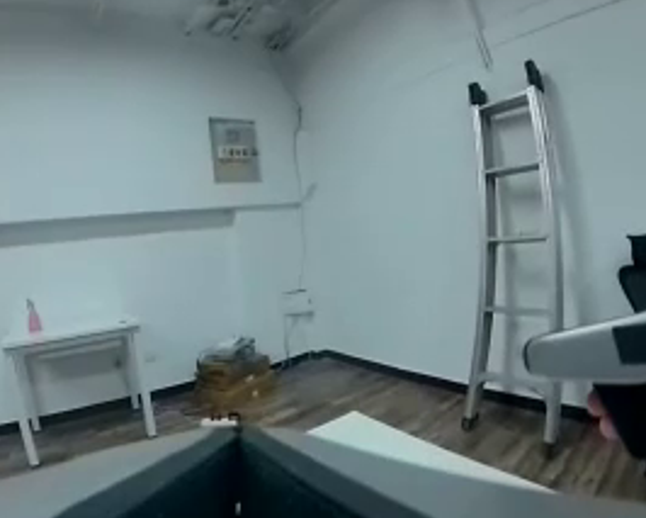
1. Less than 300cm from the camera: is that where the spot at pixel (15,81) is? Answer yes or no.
Yes
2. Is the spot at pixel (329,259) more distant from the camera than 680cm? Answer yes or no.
No
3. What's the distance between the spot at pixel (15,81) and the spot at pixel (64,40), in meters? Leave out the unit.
0.446
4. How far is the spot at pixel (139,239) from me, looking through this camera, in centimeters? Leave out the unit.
224.1
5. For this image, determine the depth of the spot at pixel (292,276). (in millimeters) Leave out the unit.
3013
